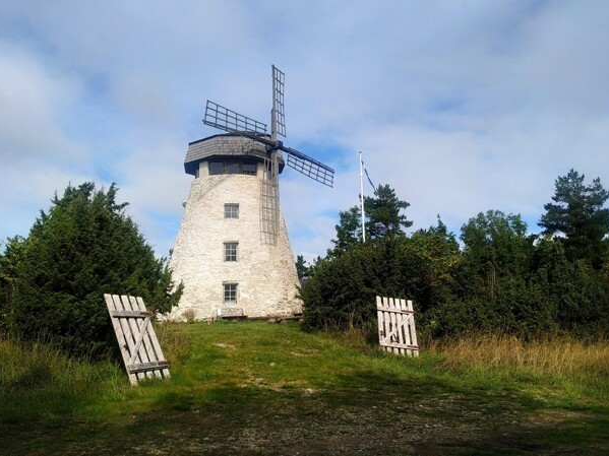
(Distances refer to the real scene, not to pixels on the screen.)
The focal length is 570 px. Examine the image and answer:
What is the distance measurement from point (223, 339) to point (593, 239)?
96.1ft

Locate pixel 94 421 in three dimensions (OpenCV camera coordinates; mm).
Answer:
(-2920, 2698, 7966)

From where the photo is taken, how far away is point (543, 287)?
682 inches

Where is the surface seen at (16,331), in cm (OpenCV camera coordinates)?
(-563, 203, 1128)

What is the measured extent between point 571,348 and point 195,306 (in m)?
21.7

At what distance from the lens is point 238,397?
9639 millimetres

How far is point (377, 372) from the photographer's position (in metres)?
12.8

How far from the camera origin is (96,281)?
11979mm

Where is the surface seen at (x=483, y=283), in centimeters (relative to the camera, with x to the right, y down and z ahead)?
(578, 181, 1815)

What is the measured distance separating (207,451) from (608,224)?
38695 millimetres

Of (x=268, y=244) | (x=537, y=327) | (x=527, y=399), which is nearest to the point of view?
(x=527, y=399)

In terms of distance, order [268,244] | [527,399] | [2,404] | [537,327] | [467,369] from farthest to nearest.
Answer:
[268,244]
[537,327]
[467,369]
[527,399]
[2,404]

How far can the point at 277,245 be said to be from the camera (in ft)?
111

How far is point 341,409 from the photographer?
349 inches

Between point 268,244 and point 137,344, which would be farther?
point 268,244

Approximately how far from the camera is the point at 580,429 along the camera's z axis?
24.8 ft

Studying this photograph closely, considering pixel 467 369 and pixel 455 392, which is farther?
pixel 467 369

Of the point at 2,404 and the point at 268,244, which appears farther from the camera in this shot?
the point at 268,244

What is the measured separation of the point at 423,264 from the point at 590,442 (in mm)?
12834

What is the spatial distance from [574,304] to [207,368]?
11272mm

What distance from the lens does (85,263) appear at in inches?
470

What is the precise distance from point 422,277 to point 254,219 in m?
16.3

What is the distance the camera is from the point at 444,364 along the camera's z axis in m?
13.7
